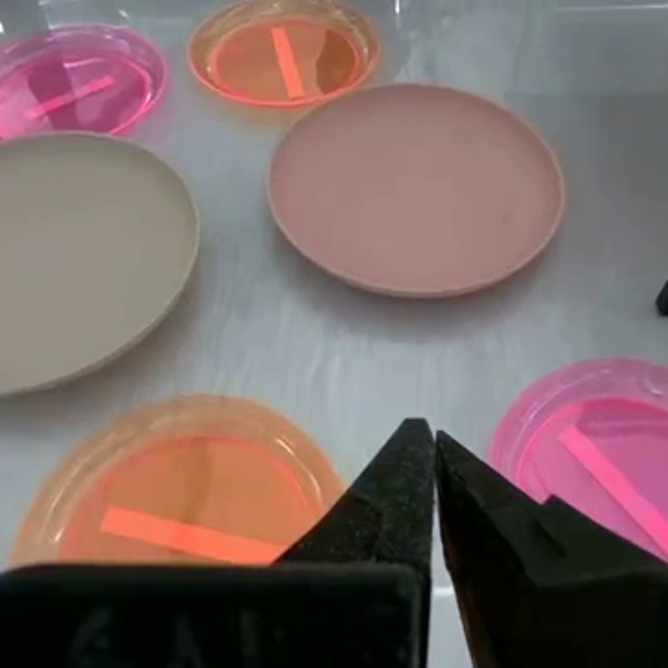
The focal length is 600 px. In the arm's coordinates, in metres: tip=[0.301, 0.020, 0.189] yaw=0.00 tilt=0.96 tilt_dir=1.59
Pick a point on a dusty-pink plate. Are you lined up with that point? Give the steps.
Dusty-pink plate: pixel (418, 179)
Spot straight below the gripper: (397, 620)
Error right in the picture ~ 0.021 m
Error up in the picture ~ 0.279 m
Picture right, in the arm's axes = (cos(yaw), sin(yaw)) = (cos(0.00), sin(0.00)) = (1.000, 0.000)
Picture up, in the arm's axes = (-sin(yaw), cos(yaw)) = (0.000, 1.000)
Move = error right * picture right + error up * picture up = 0.021 * (1.000, 0.000) + 0.279 * (0.000, 1.000) = (0.021, 0.279) m
Target = tip + move = (0.301, 0.020) + (0.021, 0.279) = (0.322, 0.299) m
Distance to move = sqrt(0.021**2 + 0.279**2) = 0.280 m
Lined up (within 0.02 m)? 0.280 >= 0.02, so no
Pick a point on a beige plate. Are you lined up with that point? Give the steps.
Beige plate: pixel (25, 260)
Spot straight below the gripper: (397, 620)
Error right in the picture ~ -0.224 m
Error up in the picture ~ 0.198 m
Picture right, in the arm's axes = (cos(yaw), sin(yaw)) = (cos(0.00), sin(0.00)) = (1.000, 0.000)
Picture up, in the arm's axes = (-sin(yaw), cos(yaw)) = (0.000, 1.000)
Move = error right * picture right + error up * picture up = -0.224 * (1.000, 0.000) + 0.198 * (0.000, 1.000) = (-0.224, 0.198) m
Target = tip + move = (0.301, 0.020) + (-0.224, 0.198) = (0.077, 0.218) m
Distance to move = sqrt((-0.224)**2 + 0.198**2) = 0.299 m
Lined up (within 0.02 m)? 0.299 >= 0.02, so no
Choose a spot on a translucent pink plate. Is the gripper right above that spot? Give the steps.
Translucent pink plate: pixel (624, 438)
Spot straight below the gripper: (397, 620)
Error right in the picture ~ 0.122 m
Error up in the picture ~ 0.088 m
Picture right, in the arm's axes = (cos(yaw), sin(yaw)) = (cos(0.00), sin(0.00)) = (1.000, 0.000)
Picture up, in the arm's axes = (-sin(yaw), cos(yaw)) = (0.000, 1.000)
Move = error right * picture right + error up * picture up = 0.122 * (1.000, 0.000) + 0.088 * (0.000, 1.000) = (0.122, 0.088) m
Target = tip + move = (0.301, 0.020) + (0.122, 0.088) = (0.423, 0.108) m
Distance to move = sqrt(0.122**2 + 0.088**2) = 0.150 m
Lined up (within 0.02 m)? 0.150 >= 0.02, so no
